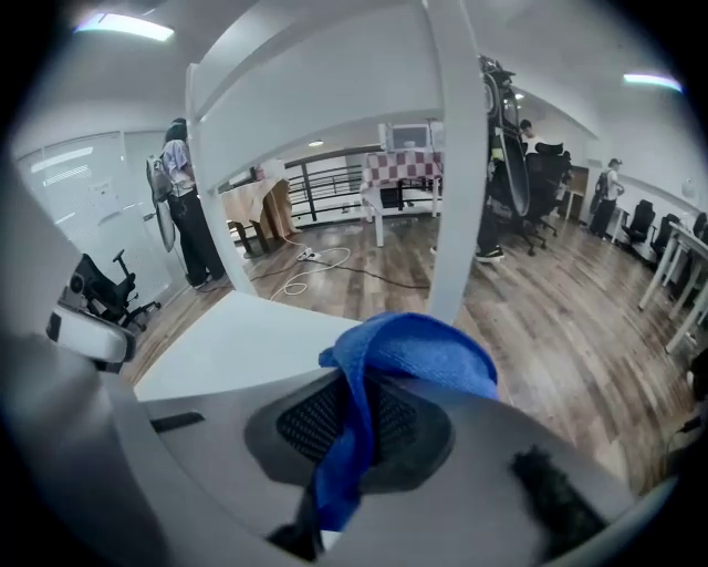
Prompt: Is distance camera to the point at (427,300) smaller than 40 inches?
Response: yes

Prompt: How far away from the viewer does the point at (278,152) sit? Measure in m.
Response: Close to 0.124 metres.

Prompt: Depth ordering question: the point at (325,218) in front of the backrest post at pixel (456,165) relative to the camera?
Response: no

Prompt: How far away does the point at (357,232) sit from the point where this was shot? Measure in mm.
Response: Approximately 1835 millimetres.

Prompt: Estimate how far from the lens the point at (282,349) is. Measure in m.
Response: Depth: 0.173 metres.

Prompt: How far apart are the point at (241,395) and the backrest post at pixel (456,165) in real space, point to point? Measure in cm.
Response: 17.1 centimetres

